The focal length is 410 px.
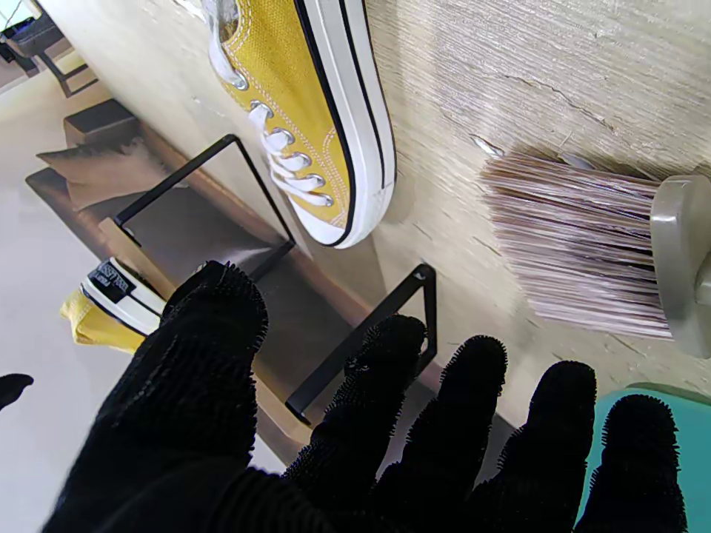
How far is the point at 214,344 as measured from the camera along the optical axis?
7.2cm

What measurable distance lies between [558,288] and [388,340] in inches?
4.31

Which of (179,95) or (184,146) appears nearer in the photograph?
(179,95)

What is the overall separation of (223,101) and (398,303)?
27.5 centimetres

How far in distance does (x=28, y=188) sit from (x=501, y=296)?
79.7 centimetres

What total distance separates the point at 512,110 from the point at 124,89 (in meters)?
0.756

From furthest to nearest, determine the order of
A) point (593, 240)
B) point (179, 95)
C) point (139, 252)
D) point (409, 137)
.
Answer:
point (179, 95), point (139, 252), point (409, 137), point (593, 240)

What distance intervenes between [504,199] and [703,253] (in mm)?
72

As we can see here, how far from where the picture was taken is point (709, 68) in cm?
9.9

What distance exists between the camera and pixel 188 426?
0.202ft

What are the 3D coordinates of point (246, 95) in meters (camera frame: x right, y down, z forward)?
(-0.050, -0.079, 0.196)

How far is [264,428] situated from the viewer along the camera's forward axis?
49.0 centimetres

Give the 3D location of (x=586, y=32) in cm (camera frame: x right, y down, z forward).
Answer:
(6.9, -6.9, 11.7)

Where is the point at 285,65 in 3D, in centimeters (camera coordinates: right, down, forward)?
(-2.9, -8.6, 18.0)

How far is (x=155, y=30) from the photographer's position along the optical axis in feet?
1.365

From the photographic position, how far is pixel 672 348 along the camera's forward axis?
0.177 metres

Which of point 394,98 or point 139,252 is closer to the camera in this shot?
point 394,98

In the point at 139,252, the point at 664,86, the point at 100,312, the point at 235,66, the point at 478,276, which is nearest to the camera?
the point at 664,86

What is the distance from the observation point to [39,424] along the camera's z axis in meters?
0.518

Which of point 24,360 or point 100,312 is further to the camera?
point 24,360

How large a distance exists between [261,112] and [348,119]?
4.2cm

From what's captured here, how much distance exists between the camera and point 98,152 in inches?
29.71

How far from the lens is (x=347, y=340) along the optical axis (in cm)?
29.5
